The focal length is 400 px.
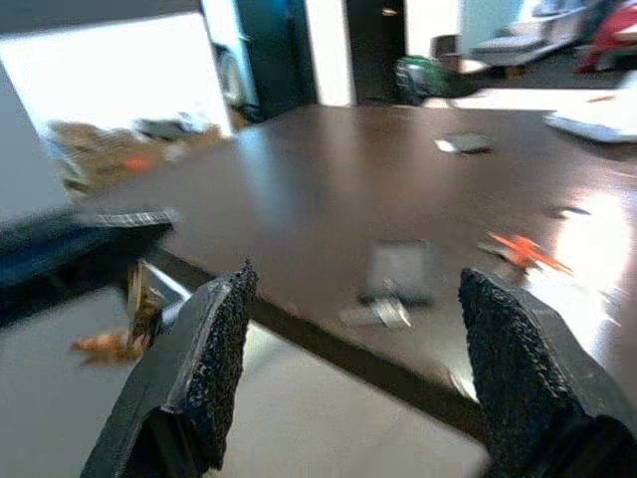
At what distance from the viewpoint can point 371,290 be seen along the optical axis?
408 millimetres

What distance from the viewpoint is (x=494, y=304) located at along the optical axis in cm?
9.3

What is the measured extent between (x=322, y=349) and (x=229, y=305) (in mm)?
274

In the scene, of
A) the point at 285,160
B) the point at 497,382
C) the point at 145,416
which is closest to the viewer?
the point at 145,416

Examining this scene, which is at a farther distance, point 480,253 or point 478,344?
point 480,253

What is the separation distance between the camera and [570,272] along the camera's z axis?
38.7cm

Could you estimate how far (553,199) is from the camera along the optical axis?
518mm

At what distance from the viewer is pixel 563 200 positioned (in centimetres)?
51.1

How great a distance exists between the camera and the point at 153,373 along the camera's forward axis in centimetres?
7.2

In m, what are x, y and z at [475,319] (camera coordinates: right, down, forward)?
(0.041, 0.022, 0.105)

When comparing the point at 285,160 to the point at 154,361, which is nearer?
the point at 154,361

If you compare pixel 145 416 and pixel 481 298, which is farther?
pixel 481 298

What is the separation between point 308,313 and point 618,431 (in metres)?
0.333

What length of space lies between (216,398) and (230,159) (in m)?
0.845

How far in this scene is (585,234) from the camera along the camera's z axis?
1.442 ft

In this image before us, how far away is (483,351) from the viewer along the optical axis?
97 millimetres

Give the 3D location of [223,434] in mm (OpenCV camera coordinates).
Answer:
(-19, 40, 81)

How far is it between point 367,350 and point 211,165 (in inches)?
25.44

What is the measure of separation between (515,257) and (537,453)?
0.386m

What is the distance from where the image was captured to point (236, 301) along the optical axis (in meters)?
0.100

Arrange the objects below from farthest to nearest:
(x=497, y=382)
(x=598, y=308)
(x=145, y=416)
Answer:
(x=598, y=308) > (x=497, y=382) > (x=145, y=416)

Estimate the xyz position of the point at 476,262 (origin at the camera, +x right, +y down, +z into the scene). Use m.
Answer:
(0.165, 0.029, 0.424)

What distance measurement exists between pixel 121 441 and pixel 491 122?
2.988ft
